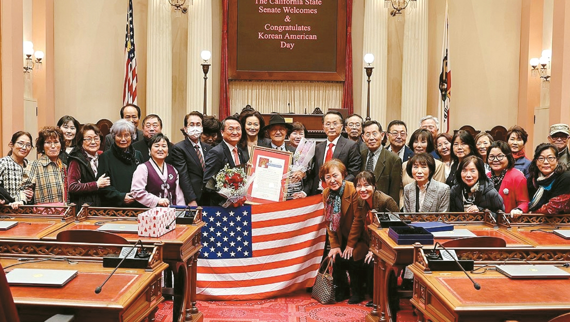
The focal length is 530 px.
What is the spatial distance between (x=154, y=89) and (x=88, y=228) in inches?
349

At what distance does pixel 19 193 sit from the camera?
17.0 ft

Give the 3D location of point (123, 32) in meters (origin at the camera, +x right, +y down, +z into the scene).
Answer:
(-3.92, -3.14, 12.95)

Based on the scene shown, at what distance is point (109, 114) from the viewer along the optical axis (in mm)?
12828

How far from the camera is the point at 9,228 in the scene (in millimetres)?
4031

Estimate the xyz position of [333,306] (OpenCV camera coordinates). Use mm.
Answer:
(475, 1418, 5168)

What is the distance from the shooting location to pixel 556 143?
6.02 m

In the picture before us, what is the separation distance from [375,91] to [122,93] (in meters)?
6.16

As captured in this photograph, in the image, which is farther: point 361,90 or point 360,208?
point 361,90

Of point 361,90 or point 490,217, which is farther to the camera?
point 361,90

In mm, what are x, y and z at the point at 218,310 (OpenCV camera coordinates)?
(-633, 1421, 5043)

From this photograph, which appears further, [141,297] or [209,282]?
[209,282]

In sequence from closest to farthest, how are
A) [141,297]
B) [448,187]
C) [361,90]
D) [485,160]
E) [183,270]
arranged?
1. [141,297]
2. [183,270]
3. [448,187]
4. [485,160]
5. [361,90]

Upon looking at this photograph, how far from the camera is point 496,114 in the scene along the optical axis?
509 inches

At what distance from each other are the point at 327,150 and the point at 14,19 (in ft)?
17.8

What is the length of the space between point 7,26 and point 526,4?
11.0 meters

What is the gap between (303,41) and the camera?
13.6 metres

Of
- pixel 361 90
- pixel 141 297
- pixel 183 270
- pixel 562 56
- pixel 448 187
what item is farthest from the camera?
pixel 361 90

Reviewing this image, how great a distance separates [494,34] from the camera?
510 inches

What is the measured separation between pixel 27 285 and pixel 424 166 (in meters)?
3.39

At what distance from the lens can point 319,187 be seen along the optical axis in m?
5.85

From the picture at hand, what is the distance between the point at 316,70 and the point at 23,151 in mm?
9229

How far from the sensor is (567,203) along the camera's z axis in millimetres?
4578
